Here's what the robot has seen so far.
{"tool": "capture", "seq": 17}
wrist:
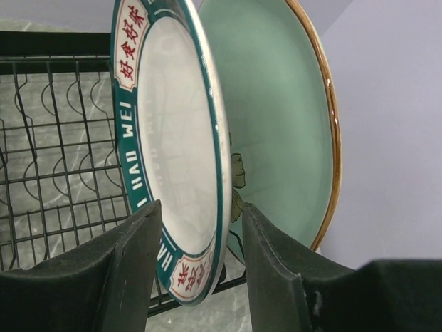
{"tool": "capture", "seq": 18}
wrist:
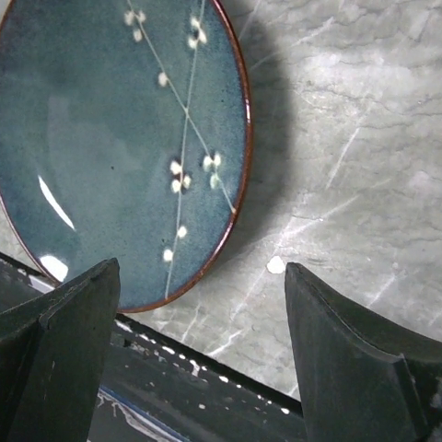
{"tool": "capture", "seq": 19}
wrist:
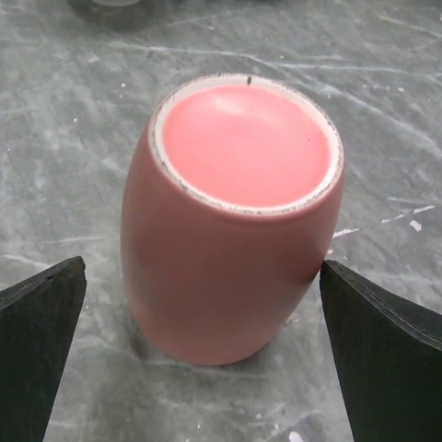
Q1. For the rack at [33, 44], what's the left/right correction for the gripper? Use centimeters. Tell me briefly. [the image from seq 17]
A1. Close to 26.1 centimetres to the left.

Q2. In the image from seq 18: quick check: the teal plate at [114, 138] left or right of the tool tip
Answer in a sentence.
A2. It's left for the teal plate at [114, 138].

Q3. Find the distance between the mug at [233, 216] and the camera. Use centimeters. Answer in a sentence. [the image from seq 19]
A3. I'd say 10.2 centimetres.

